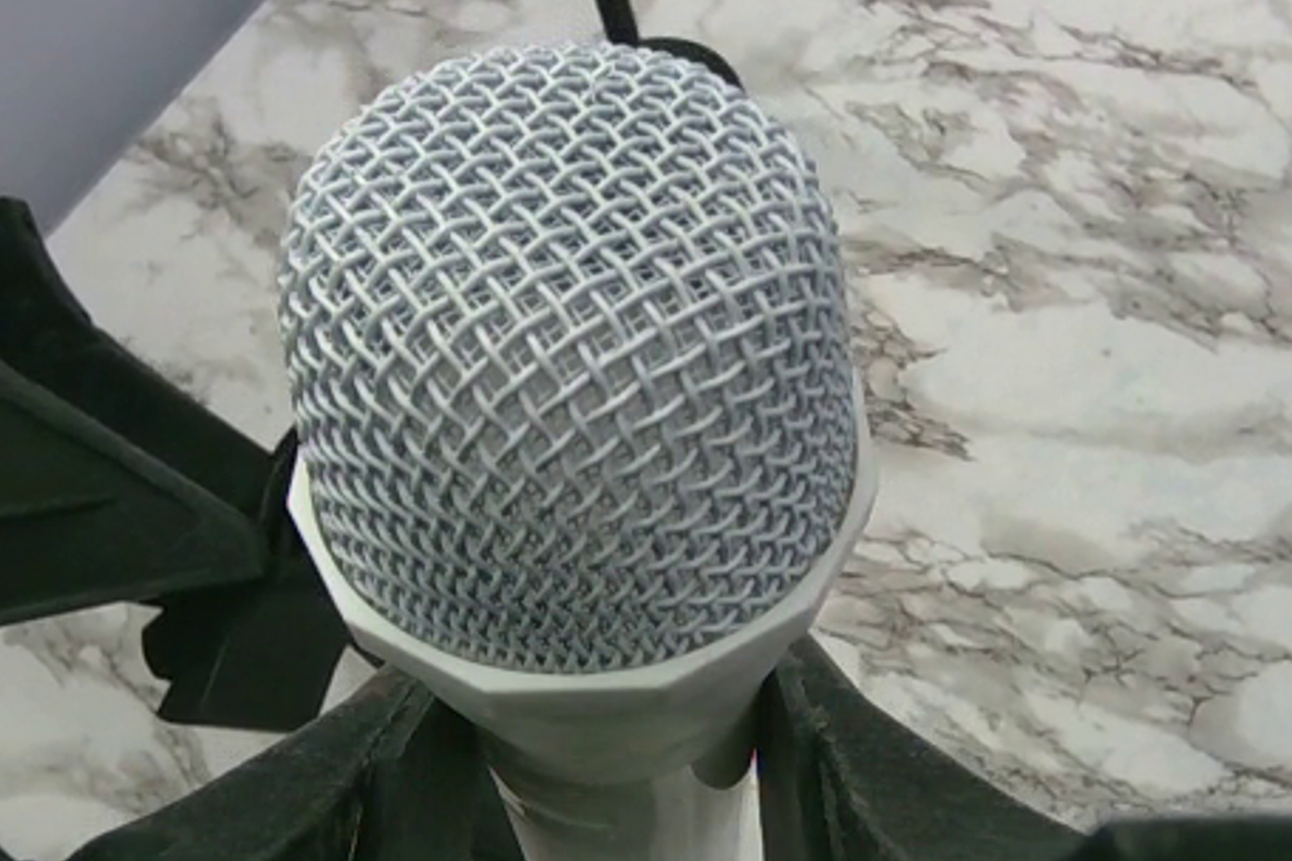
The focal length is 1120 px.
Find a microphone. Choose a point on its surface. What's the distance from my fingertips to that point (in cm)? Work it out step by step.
Where the fingertips would meet: pixel (622, 638), depth ~ 14.9 cm
Microphone: pixel (582, 497), depth ~ 7.7 cm
Forward = object depth - fingertip depth = 7.7 - 14.9 = -7.2 cm
Right of the fingertips ~ 0.0 cm
Down from the fingertips ~ -1.9 cm
Distance = sqrt(forward**2 + right**2 + down**2) = sqrt((-7.2)**2 + 0.0**2 + (-1.9)**2) = 7.4 cm
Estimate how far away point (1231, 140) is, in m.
0.542
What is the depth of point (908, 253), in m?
0.548
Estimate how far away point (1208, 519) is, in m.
0.464
